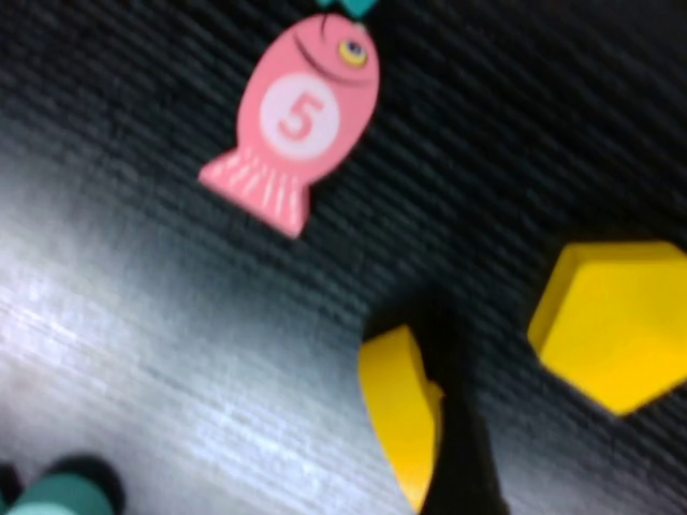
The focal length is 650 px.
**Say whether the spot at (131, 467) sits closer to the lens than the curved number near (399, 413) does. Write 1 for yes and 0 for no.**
0

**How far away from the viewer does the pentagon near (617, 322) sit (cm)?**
13.2 centimeters

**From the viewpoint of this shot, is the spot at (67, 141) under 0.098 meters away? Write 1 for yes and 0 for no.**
0

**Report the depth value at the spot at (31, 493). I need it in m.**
0.165 meters

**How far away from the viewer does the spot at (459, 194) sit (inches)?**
5.5 inches

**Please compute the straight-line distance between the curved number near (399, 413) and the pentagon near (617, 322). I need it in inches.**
1.9 inches

